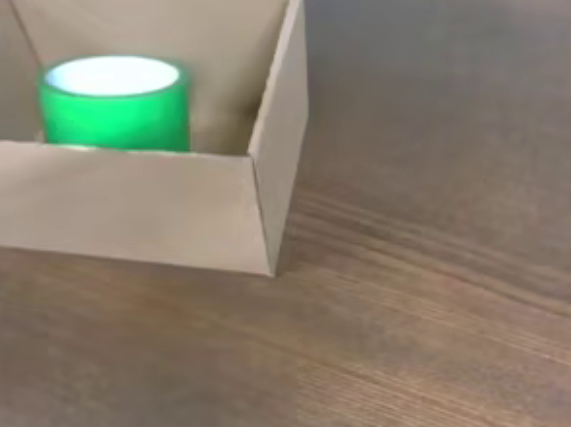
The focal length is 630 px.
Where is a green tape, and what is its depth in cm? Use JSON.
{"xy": [113, 98], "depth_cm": 33.9}
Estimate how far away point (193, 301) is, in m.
0.354
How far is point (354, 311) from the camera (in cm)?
34.5
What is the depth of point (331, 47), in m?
0.485
